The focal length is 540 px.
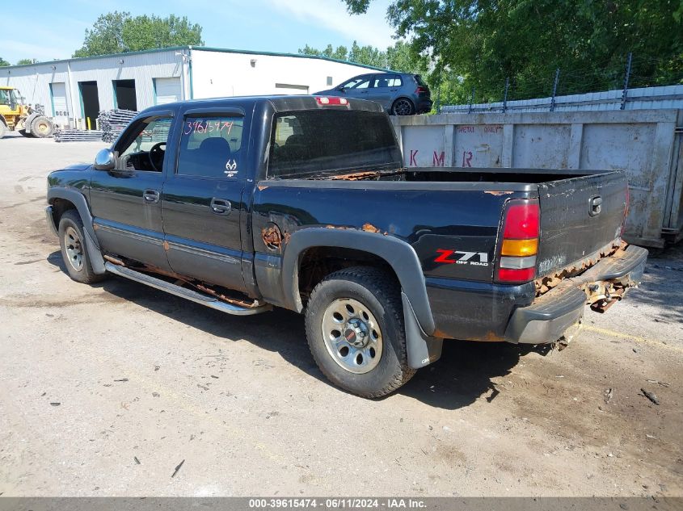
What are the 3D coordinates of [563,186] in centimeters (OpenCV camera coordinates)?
(129, -40, 315)

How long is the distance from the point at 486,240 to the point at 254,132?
6.44 ft

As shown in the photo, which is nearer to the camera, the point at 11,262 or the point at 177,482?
the point at 177,482

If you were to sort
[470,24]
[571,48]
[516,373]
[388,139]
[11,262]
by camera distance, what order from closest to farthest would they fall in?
[516,373] → [388,139] → [11,262] → [571,48] → [470,24]

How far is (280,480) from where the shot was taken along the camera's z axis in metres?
2.85

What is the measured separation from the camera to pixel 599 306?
377 cm

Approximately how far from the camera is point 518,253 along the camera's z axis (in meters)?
2.86

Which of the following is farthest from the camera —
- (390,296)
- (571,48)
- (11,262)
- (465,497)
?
(571,48)

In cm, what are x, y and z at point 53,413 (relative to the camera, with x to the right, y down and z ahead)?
(-184, 101, 347)

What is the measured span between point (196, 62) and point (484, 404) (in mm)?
30150

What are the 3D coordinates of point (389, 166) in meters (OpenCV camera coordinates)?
(0.46, -0.84, 5.11)

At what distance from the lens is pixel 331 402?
3.64 meters

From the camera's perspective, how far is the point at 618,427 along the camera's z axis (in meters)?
3.32

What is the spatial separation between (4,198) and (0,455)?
11.3 meters

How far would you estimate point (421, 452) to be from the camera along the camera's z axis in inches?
121

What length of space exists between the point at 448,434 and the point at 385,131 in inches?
114

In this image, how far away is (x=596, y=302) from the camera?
12.1 ft

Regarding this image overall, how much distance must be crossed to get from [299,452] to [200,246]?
1.99 m

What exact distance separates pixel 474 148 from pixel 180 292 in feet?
19.6

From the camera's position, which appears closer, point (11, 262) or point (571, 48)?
point (11, 262)

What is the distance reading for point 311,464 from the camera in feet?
9.78

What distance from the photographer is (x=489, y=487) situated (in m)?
2.79

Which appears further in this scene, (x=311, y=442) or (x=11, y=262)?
(x=11, y=262)
